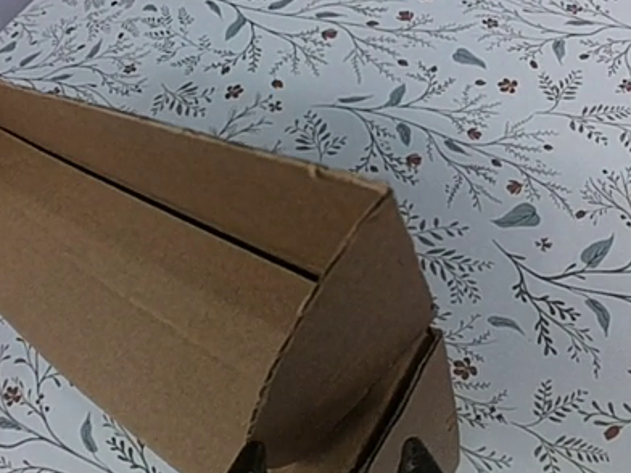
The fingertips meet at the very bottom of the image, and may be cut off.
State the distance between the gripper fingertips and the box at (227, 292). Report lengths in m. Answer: 0.060m.
